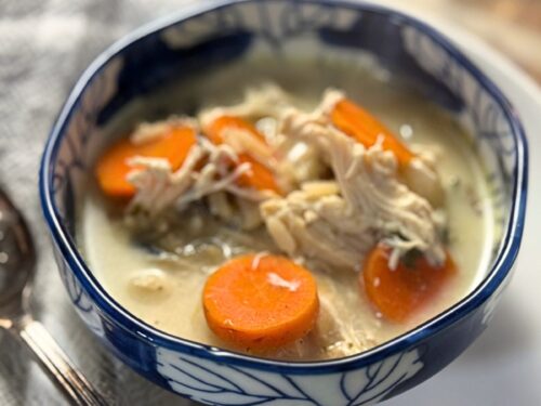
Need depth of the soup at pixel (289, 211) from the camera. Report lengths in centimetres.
37.3 centimetres.

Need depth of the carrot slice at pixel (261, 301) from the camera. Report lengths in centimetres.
35.3 centimetres.

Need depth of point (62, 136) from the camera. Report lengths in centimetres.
37.7 centimetres.

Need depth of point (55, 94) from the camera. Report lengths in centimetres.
43.9 centimetres.

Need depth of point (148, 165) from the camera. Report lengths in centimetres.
38.0 centimetres.

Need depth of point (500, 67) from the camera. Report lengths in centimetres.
43.2 centimetres.

